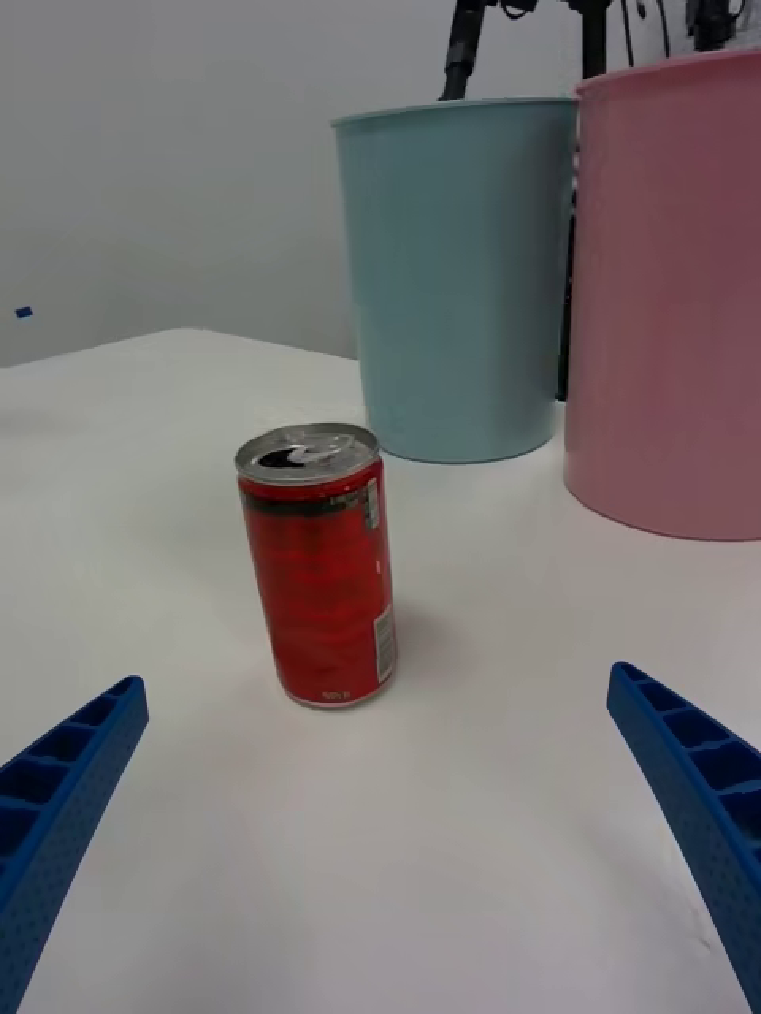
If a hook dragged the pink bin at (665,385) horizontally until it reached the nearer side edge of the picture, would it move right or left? right
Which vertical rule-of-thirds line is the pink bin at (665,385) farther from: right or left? left
